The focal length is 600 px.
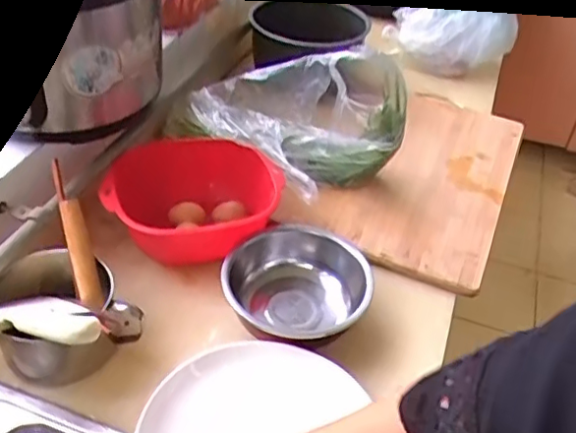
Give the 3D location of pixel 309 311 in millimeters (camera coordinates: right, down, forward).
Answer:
(28, 127, 809)

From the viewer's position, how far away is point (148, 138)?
1.061 meters

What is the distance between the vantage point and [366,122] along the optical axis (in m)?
0.835

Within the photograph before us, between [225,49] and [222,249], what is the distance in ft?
1.937

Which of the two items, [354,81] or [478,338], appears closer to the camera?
[354,81]

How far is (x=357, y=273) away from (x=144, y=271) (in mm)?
282

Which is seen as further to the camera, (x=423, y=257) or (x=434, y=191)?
(x=434, y=191)

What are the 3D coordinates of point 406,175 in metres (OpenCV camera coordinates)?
(0.206, -0.071, 1.050)

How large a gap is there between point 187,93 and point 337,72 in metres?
0.294

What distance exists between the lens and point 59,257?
70.6 centimetres

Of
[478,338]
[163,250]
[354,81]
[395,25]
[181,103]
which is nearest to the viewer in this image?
[163,250]

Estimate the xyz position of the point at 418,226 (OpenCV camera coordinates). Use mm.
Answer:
(197, 16, 909)

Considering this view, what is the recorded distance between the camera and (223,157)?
0.902 metres

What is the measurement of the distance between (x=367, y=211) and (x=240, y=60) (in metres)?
0.509

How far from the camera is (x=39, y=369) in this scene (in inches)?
26.81

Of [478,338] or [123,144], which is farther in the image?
[478,338]

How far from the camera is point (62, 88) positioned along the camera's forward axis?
745mm

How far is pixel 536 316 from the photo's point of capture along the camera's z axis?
6.715 feet

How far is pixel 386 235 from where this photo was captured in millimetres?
883

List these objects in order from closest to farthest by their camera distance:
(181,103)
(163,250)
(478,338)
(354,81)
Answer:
1. (163,250)
2. (354,81)
3. (181,103)
4. (478,338)

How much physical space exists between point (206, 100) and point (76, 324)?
559mm

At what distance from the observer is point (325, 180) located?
97.7 centimetres

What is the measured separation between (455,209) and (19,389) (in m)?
0.714
